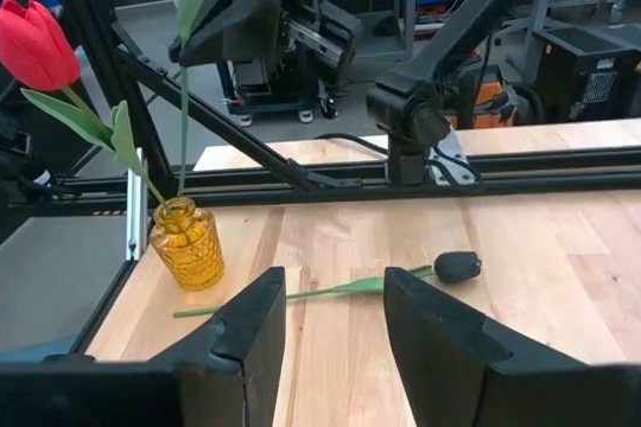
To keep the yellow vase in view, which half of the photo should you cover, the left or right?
right
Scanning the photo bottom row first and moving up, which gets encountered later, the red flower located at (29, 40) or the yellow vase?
the red flower
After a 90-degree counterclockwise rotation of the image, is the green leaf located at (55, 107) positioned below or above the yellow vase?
below
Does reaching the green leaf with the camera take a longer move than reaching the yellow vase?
no
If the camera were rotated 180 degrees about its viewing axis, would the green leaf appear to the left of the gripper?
no
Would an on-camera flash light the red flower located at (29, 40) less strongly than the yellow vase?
no
